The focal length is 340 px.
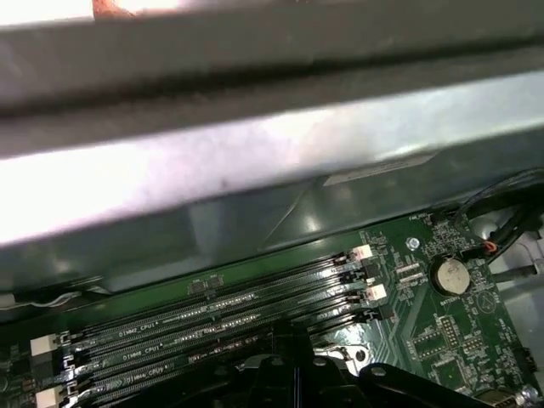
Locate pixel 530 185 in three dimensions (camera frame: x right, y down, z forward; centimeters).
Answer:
(18.0, -1.5, 23.0)

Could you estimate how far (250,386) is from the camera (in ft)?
0.32

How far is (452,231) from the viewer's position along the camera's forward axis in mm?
202

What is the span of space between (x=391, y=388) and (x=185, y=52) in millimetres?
93

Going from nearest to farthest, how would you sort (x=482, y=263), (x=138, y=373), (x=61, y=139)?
(x=61, y=139) < (x=138, y=373) < (x=482, y=263)

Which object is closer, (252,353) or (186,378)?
(186,378)

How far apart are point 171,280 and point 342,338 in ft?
0.30

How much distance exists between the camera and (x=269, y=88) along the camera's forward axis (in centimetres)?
3.2

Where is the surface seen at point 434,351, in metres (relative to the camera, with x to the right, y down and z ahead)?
(0.089, 0.078, 0.180)

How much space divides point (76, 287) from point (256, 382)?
0.09m

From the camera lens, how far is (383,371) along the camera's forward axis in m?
0.10

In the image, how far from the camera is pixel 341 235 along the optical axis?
18.7 cm

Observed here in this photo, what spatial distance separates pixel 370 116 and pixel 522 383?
22.4cm

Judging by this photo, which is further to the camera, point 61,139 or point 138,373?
point 138,373

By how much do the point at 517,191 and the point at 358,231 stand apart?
0.14 m

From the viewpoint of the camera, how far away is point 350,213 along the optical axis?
146 millimetres

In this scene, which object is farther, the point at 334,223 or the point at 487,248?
the point at 487,248

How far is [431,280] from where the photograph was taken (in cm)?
19.1

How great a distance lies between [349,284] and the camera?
0.578 ft

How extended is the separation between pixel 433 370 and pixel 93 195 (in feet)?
0.66

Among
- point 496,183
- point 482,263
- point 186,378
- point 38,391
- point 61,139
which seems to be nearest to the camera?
point 61,139

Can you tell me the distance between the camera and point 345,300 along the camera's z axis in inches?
6.91

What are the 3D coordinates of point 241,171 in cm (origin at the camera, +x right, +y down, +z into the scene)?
(-0.2, -0.3, 2.9)
